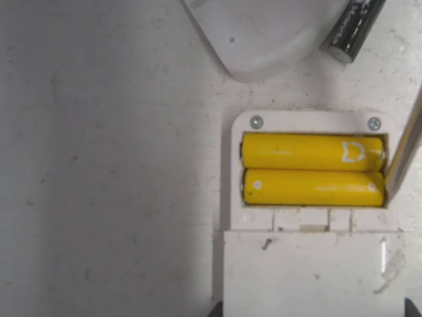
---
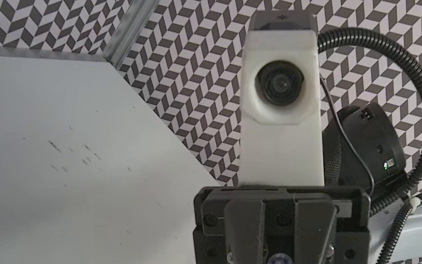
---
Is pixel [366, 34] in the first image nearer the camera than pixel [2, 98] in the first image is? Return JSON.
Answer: {"estimate": true}
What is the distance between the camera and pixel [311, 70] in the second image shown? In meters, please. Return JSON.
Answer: {"estimate_m": 0.159}
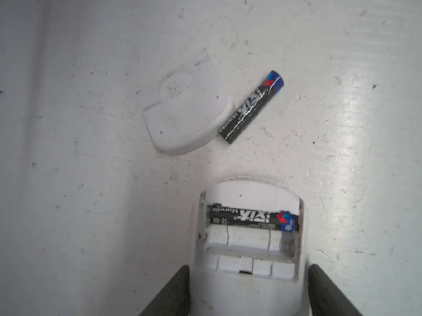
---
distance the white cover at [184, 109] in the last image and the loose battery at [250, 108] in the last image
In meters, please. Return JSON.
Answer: {"estimate_m": 0.039}
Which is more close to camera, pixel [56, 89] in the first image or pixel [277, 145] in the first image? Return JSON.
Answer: {"estimate": "pixel [277, 145] in the first image"}
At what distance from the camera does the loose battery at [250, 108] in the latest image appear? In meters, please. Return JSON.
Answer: {"estimate_m": 0.094}
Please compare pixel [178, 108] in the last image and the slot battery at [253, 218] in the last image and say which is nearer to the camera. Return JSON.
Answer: {"estimate": "slot battery at [253, 218] in the last image"}
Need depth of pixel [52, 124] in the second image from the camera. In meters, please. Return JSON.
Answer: {"estimate_m": 0.543}
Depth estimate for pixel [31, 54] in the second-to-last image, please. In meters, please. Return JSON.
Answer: {"estimate_m": 0.653}
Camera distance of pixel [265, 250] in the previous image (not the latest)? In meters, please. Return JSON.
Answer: {"estimate_m": 0.148}
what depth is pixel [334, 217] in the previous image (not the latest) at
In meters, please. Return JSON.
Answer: {"estimate_m": 0.143}
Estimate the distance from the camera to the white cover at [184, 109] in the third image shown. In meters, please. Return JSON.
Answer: {"estimate_m": 0.109}
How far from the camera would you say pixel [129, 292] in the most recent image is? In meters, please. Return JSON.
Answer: {"estimate_m": 0.115}
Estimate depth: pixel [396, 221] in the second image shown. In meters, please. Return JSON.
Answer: {"estimate_m": 0.254}
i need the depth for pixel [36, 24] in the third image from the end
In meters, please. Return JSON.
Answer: {"estimate_m": 0.119}
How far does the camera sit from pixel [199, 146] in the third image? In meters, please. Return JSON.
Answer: {"estimate_m": 0.106}
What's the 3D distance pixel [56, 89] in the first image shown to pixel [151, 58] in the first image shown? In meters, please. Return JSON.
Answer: {"estimate_m": 0.034}
